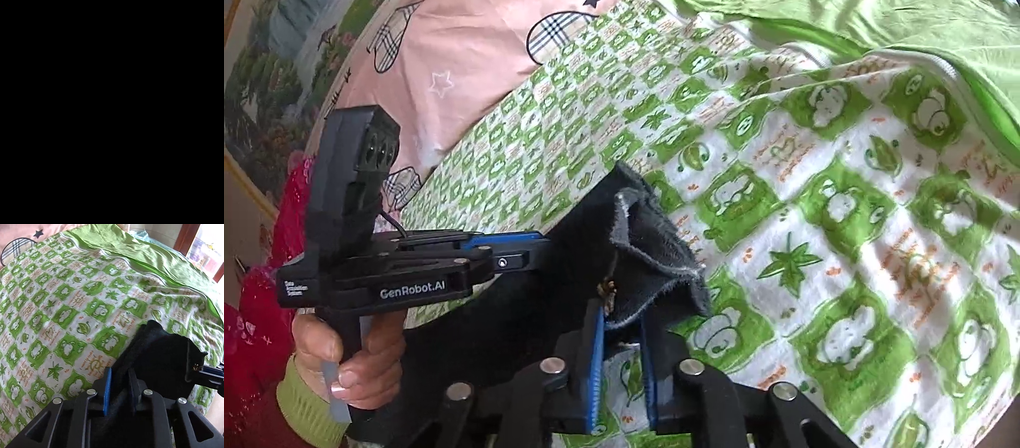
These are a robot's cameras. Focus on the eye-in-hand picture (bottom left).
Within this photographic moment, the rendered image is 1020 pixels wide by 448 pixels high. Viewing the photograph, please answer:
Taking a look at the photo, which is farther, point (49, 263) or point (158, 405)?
point (49, 263)

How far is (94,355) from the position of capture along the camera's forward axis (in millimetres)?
152

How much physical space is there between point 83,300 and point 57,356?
0.11 meters

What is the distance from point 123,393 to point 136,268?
0.30 m

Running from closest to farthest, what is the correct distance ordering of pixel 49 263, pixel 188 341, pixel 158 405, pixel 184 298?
1. pixel 158 405
2. pixel 188 341
3. pixel 184 298
4. pixel 49 263

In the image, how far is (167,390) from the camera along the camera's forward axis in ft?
0.37

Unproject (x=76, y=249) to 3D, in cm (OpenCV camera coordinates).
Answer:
(-12.9, -30.8, 29.8)

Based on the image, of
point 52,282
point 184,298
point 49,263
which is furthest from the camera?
point 49,263

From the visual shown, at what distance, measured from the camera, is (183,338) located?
0.12 meters

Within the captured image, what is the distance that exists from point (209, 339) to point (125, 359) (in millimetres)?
200

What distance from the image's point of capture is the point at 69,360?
0.15 meters

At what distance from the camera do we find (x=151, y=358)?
12.6 cm

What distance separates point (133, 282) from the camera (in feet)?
0.76

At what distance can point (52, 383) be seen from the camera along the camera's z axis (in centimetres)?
13.1

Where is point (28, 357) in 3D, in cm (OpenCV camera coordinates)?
(-14.1, 3.4, 14.8)

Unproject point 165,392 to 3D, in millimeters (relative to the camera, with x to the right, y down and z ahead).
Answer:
(63, 68, 111)

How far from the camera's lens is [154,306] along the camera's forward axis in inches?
7.44

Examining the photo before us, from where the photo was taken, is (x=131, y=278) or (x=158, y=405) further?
(x=131, y=278)

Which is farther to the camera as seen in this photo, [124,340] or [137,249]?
[137,249]

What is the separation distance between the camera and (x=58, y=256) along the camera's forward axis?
0.27 metres

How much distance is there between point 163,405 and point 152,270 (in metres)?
0.32

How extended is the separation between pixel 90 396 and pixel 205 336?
0.800 feet

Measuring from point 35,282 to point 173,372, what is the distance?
1.130ft
